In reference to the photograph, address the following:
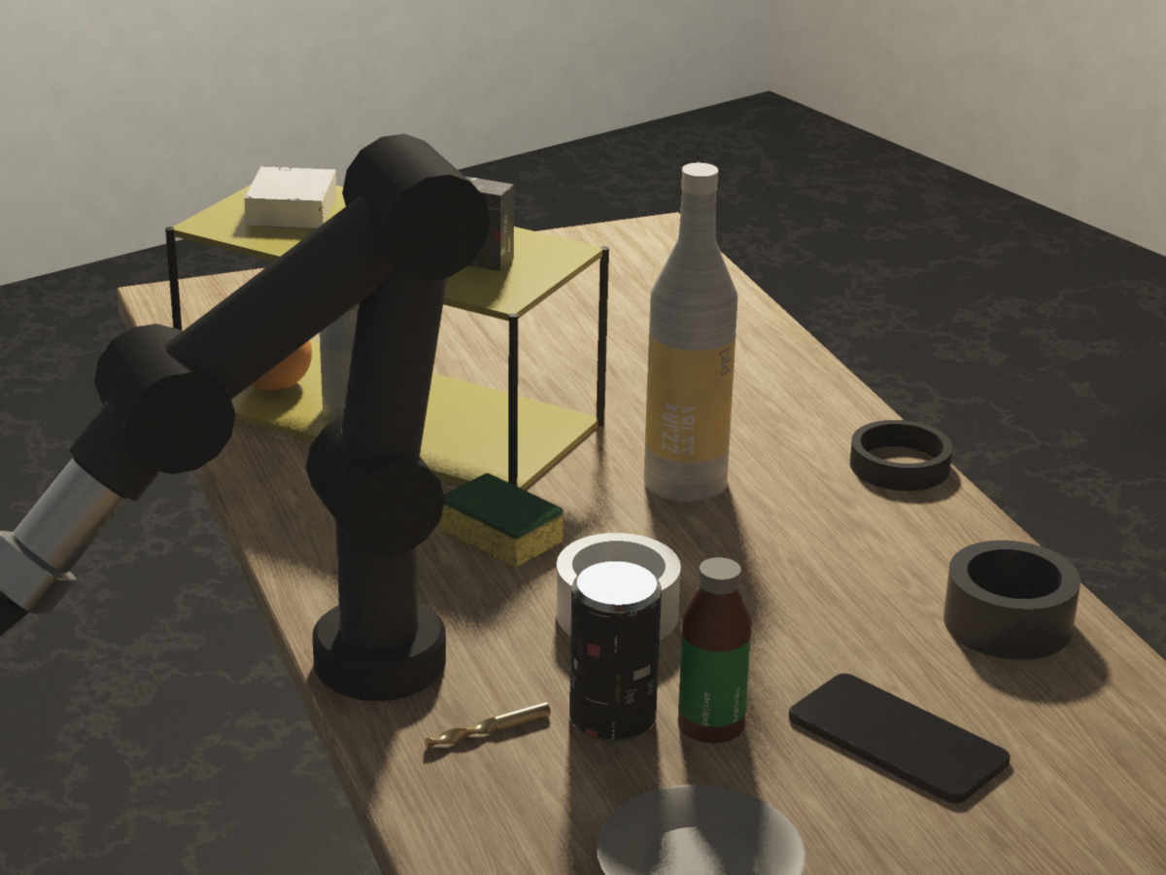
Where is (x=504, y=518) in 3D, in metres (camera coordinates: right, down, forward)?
(-0.066, 0.069, 1.851)

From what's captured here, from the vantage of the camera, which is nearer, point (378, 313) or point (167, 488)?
point (378, 313)

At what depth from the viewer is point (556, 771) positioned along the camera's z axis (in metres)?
1.600

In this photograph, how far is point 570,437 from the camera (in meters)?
2.038

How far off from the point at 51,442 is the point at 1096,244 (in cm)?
215.5

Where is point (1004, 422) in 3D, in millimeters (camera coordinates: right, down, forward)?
(732, -26, 3800)

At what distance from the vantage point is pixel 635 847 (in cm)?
151.4

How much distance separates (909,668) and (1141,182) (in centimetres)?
294.5

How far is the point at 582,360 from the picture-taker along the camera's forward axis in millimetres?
2196

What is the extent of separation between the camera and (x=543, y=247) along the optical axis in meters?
1.988

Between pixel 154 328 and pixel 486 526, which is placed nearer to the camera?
pixel 154 328

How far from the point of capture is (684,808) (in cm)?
154.8

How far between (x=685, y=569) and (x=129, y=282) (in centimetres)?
261.4

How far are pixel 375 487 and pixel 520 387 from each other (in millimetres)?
567

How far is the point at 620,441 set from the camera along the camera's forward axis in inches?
80.57

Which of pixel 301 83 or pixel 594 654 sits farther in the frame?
pixel 301 83

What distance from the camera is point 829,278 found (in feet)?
14.181
